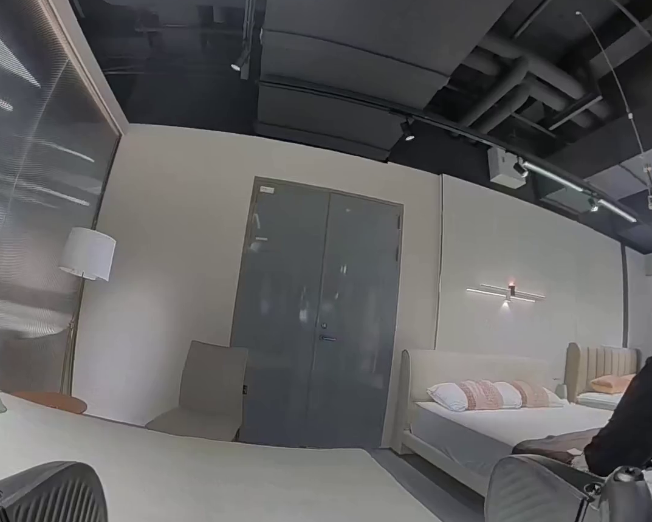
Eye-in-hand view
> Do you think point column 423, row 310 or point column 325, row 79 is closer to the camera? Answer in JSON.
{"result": "point column 325, row 79"}
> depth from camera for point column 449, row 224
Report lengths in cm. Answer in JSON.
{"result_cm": 341}
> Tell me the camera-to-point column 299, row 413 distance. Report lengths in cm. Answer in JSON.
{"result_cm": 275}
